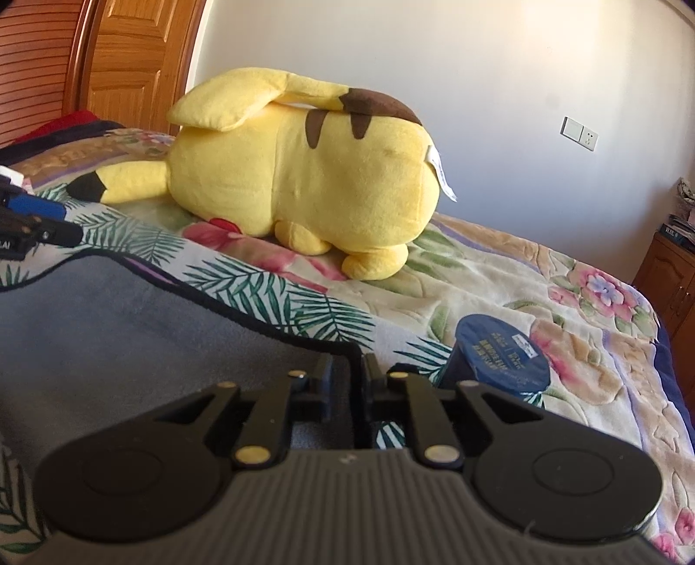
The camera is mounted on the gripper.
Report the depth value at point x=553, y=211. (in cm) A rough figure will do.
114 centimeters.
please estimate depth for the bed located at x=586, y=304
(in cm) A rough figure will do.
47 centimeters.
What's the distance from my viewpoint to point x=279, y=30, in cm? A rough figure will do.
113 centimeters.
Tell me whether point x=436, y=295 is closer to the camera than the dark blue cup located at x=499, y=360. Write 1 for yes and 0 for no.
0
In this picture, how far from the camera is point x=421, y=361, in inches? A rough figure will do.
10 inches.
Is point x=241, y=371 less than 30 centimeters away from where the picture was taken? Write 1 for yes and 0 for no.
1
